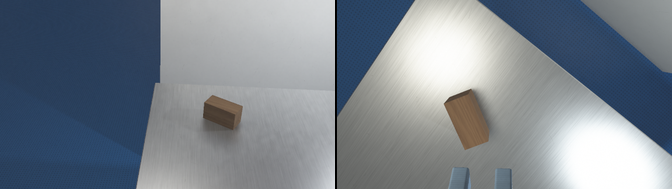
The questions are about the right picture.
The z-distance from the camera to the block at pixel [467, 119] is 42.4 cm.
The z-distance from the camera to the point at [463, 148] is 49.0 cm.
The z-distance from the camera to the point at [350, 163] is 49.0 cm.
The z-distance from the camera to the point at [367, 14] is 108.7 cm.
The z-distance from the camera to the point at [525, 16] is 110.7 cm.
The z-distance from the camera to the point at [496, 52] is 45.2 cm.
